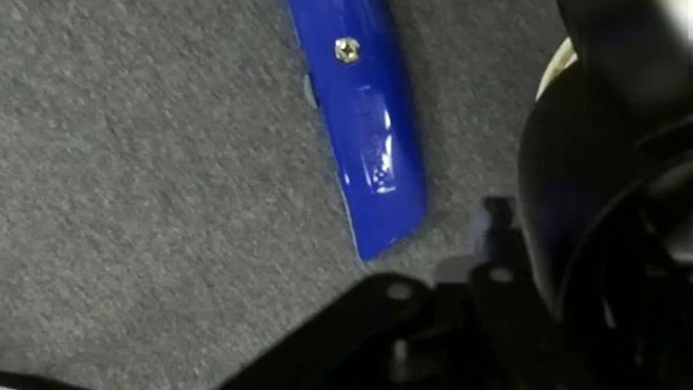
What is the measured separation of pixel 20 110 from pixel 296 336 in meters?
0.218

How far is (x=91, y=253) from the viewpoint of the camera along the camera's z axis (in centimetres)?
31.0

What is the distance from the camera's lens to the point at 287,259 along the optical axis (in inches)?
11.89

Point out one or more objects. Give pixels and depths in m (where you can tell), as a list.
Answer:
- mug [579,138]
- blue utility knife [353,72]: 0.251 m

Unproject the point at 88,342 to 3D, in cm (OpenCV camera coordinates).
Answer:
(-11.2, 6.5, 32.9)

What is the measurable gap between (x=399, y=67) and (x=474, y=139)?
0.042 m

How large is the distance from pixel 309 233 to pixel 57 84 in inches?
4.33

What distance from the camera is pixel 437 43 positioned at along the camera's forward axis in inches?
10.11

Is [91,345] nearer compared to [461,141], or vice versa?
[461,141]

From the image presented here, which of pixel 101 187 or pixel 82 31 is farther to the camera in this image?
pixel 101 187

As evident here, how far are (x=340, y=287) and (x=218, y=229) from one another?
5.7cm

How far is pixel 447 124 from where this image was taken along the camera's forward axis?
0.269 meters

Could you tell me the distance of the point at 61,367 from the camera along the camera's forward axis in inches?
13.23

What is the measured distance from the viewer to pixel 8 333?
331 mm

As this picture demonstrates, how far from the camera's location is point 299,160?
283mm

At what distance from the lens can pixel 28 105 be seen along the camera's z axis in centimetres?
28.5

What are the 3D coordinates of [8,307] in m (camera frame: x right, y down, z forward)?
(-0.143, 0.048, 0.325)

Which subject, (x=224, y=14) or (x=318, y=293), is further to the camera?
(x=318, y=293)
